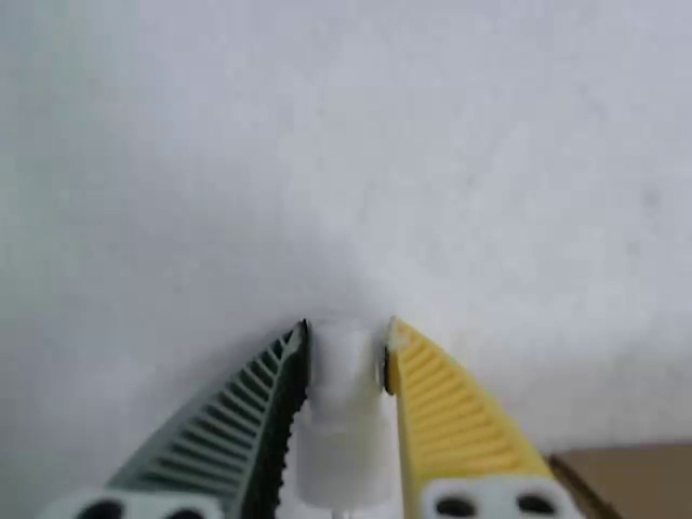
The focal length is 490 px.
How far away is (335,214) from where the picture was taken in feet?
0.447

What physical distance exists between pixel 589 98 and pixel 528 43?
2.3 cm

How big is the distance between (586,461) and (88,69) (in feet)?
0.574

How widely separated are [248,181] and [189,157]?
0.017 metres

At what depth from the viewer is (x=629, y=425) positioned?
14.7 centimetres

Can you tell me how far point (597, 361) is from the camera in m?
0.145

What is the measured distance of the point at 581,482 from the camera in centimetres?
13.4

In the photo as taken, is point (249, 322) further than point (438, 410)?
Yes

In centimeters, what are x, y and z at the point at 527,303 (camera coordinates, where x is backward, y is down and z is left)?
(-14.2, 1.2, -5.2)

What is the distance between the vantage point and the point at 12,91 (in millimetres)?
126

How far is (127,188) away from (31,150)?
0.084ft

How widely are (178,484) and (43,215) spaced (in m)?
0.088

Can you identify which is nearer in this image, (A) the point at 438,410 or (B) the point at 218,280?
(A) the point at 438,410

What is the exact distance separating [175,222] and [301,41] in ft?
0.194

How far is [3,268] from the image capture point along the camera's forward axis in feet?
0.434

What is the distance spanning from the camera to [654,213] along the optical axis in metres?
0.140

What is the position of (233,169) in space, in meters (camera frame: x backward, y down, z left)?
(-0.133, -0.025, 0.031)

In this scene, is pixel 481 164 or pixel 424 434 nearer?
pixel 424 434

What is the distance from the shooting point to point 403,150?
13.5 centimetres

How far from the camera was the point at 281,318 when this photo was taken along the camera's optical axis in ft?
0.457

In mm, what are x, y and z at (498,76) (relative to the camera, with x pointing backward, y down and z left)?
(-134, -50, -41)
